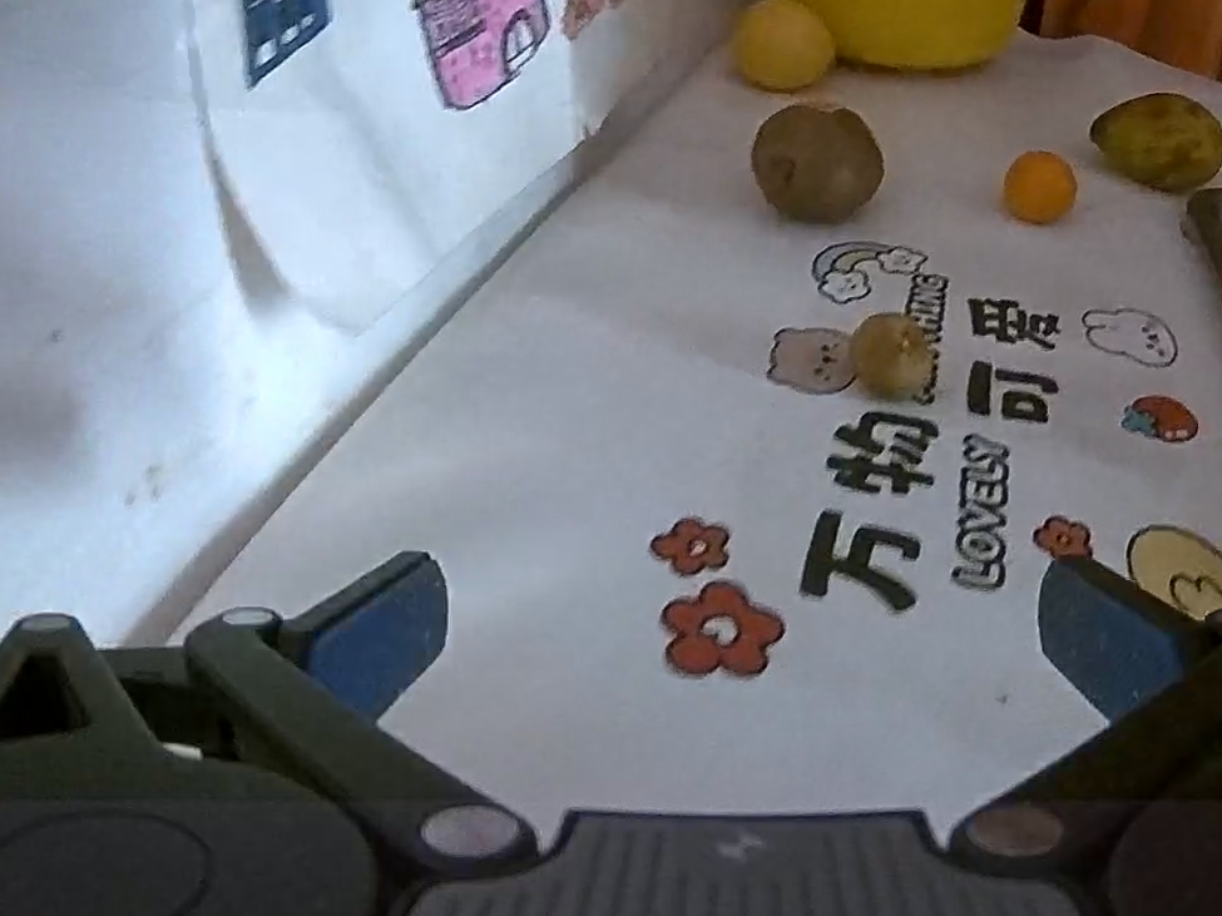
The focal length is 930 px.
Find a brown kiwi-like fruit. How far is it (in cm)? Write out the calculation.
Location: (814, 159)
Edges: (751, 155), (882, 173)
Apparent span = √((882 − 751)² + (173 − 155)²) = 132 px
Physical span ≈ 5.8 cm
Distance from the camera = focal length × physical span ÷ apparent span = 930 × 5.8 ÷ 132 = 40.9 cm
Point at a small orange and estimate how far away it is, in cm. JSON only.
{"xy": [1037, 194], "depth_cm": 41.6}
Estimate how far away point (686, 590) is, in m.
0.240
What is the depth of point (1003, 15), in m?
0.560
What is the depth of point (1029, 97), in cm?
56.8
